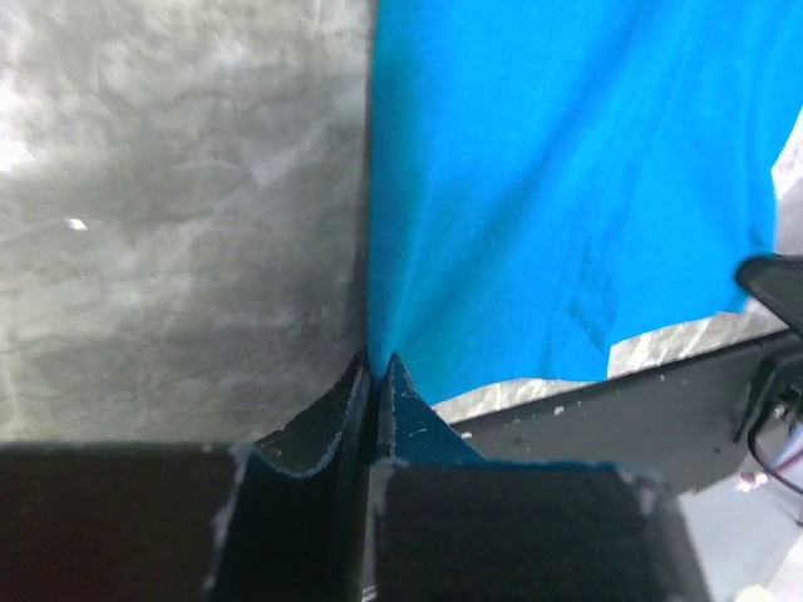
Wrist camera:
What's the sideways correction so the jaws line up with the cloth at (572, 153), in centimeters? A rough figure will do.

Should be 6 centimeters to the right.

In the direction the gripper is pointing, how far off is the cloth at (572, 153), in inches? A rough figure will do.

2 inches in the pointing direction.

